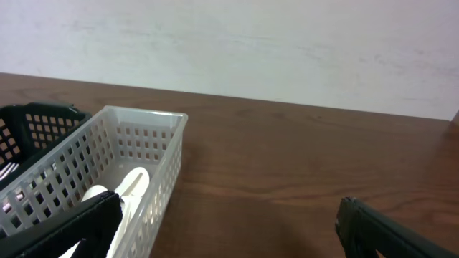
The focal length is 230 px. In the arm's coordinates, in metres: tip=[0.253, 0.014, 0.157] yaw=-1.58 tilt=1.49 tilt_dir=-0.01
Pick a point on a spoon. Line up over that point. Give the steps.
Spoon: at (126, 184)
Going straight down, the gripper lands: below the image
Gap right in the image ≈ -0.134 m
Gap up in the image ≈ 0.170 m
Image right, in the arm's axes = (cos(yaw), sin(yaw)) = (cos(-1.58), sin(-1.58)) = (-0.009, -1.000)
Image up, in the arm's axes = (-sin(yaw), cos(yaw)) = (1.000, -0.009)
Move = gap right · image right + gap up · image up = -0.134 · (-0.009, -1.000) + 0.170 · (1.000, -0.009) = (0.171, 0.132) m
Target = tip + move = (0.253, 0.014) + (0.171, 0.132) = (0.424, 0.146) m
Length of the move = √(0.171² + 0.132²) = 0.216 m
Lined up before moving (within 0.02 m)? 0.216 ≥ 0.02, so no
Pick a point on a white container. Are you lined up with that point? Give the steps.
White container: at (147, 155)
Going straight down, the gripper lands: below the image
Gap right in the image ≈ -0.124 m
Gap up in the image ≈ 0.234 m
Image right, in the arm's axes = (cos(yaw), sin(yaw)) = (cos(-1.58), sin(-1.58)) = (-0.009, -1.000)
Image up, in the arm's axes = (-sin(yaw), cos(yaw)) = (1.000, -0.009)
Move = gap right · image right + gap up · image up = -0.124 · (-0.009, -1.000) + 0.234 · (1.000, -0.009) = (0.235, 0.122) m
Target = tip + move = (0.253, 0.014) + (0.235, 0.122) = (0.488, 0.136) m
Length of the move = √(0.235² + 0.122²) = 0.265 m
Lined up (within 0.02 m)? 0.265 ≥ 0.02, so no
